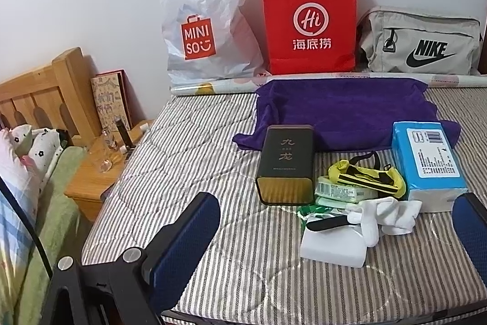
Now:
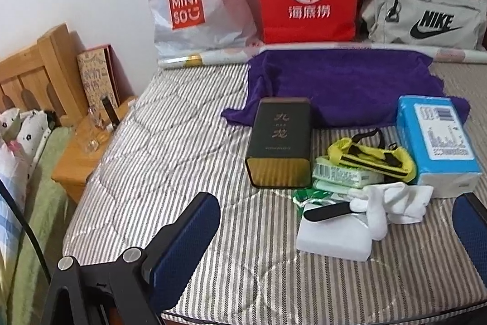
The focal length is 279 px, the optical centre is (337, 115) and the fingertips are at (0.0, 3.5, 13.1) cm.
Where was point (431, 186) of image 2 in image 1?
[420, 201]
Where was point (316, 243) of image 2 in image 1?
[317, 250]
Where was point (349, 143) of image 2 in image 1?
[346, 164]
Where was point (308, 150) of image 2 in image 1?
[311, 171]
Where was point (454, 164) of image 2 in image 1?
[442, 181]
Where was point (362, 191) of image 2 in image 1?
[357, 205]
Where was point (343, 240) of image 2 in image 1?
[341, 248]
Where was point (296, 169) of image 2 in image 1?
[301, 188]
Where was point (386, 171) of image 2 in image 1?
[379, 188]
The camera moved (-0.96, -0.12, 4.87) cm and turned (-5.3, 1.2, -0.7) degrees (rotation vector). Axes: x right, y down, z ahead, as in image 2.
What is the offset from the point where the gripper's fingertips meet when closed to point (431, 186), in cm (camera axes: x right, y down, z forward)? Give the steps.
Same point in image 1: (420, 201)
Lens distortion: small
Corrected for the turn = (420, 201) rotated by (5.3, -1.2, 0.7) degrees = (411, 174)
Parallax in x = 411 - 431 = -20 px
Pixels from centre = 411 - 337 = 74 px
Depth = (focal length * move right - pixels from centre * move ahead) / parallax = (279 * (-0.96) - 74 * 4.87) / (-20) = (-267.84 - 360.38) / (-20) = -628.22 / (-20) = 31.4 cm
Right of the camera: about 11.3 cm
Down from the camera: about 8.6 cm
From the fingertips = (right, down, depth) - fingertips = (11.3, 8.6, 31.4) - (0.0, 3.5, 13.1) = (11.3, 5.1, 18.3) cm
Between the fingers? no
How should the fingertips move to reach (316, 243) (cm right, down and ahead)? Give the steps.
Same point in image 1: (317, 250)
Lens distortion: too large to triangulate
Estimated depth: about 27.7 cm
Right of the camera: about -2.2 cm
Down from the camera: about 13.7 cm
From the fingertips = (right, down, depth) - fingertips = (-2.2, 13.7, 27.7) - (0.0, 3.5, 13.1) = (-2.2, 10.2, 14.6) cm
Between the fingers? no
